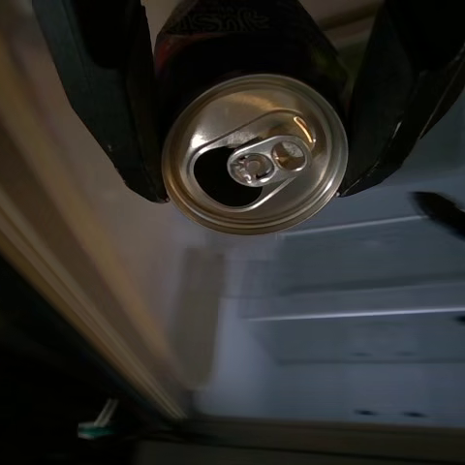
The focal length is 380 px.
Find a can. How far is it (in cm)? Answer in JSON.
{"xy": [251, 75], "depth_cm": 7.7}
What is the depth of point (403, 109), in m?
0.07
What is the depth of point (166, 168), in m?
0.09
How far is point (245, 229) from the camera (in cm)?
9.8
